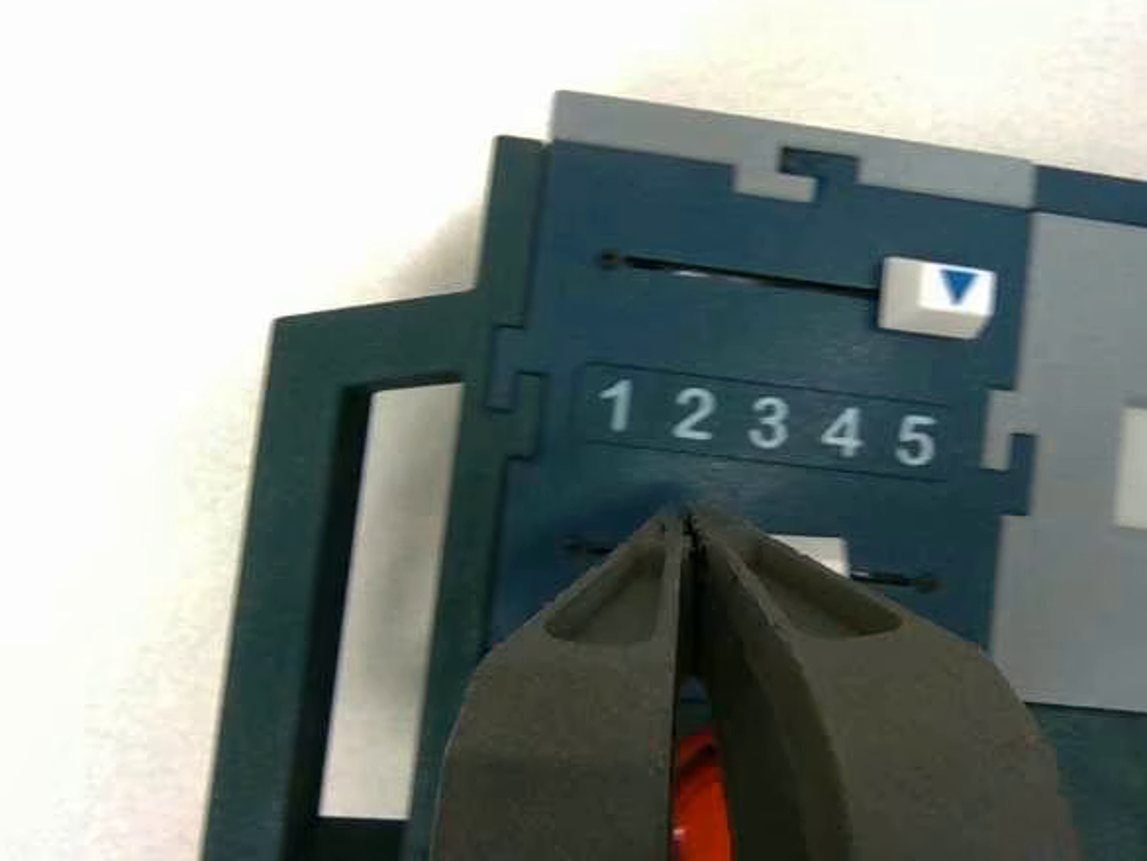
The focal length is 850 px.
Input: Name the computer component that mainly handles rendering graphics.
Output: The GPU (graphics processing unit)
Input: Range to the object @ x=936, y=295? Reply in plain English.
Output: Estimated at 15.4 centimetres.
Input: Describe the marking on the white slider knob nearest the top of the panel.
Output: It has a blue triangle pointing downward.
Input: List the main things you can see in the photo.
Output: Dark gripper fingers, a blue and grey panel with sliders, a red object, a pale surface
Input: Is the object @ x=936, y=295 small enough across to fit a 3.8 centimetres opening? Reply YES or NO.
Output: YES
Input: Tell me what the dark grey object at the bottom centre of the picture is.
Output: It is a gripper with two tapered fingers that meet at the tips.
